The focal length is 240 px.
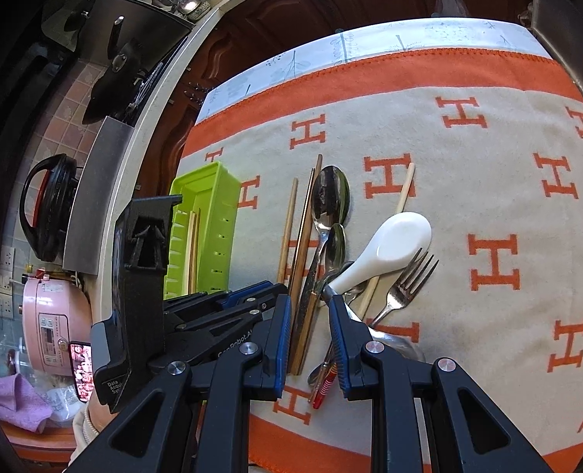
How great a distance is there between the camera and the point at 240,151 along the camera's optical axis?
0.318m

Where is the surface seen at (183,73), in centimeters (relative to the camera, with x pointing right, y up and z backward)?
(-30.1, 44.4, -48.9)

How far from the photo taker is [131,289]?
9.9cm

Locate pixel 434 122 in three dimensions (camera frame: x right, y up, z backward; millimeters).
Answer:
(134, 112, -180)

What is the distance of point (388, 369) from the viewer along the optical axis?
0.206 feet

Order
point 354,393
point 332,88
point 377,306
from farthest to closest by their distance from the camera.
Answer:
point 332,88, point 377,306, point 354,393

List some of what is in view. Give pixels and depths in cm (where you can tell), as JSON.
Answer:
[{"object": "pink cooker", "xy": [53, 319]}, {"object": "white spoon", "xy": [394, 242], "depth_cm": 16.8}, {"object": "black pot", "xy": [45, 208]}]

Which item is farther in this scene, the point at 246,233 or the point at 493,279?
the point at 246,233

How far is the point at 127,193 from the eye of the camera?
39.8cm

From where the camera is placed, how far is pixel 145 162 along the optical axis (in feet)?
1.452

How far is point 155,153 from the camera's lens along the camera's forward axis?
0.466 m

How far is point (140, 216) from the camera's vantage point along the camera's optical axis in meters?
0.105

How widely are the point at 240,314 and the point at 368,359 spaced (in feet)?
0.353

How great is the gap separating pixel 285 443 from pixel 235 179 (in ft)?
1.059

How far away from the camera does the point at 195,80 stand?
0.532 meters

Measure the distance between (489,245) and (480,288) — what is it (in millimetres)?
34

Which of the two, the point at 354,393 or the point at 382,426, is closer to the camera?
the point at 382,426

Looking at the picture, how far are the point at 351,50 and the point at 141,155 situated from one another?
1.467ft
